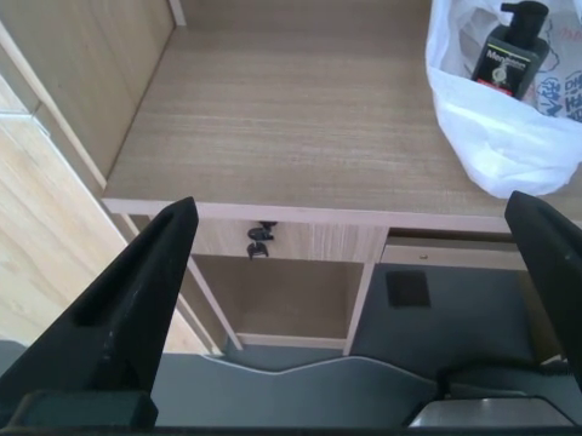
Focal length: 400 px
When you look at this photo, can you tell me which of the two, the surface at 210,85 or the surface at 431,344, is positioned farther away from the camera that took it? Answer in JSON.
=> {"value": "surface at 431,344"}
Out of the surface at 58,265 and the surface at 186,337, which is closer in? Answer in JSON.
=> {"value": "surface at 58,265"}
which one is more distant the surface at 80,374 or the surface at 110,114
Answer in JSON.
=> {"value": "surface at 110,114"}
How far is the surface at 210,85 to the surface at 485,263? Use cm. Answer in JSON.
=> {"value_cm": 43.2}
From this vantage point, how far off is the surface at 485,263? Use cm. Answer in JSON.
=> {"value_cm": 51.5}
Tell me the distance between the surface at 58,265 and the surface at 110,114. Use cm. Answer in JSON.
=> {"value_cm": 27.7}
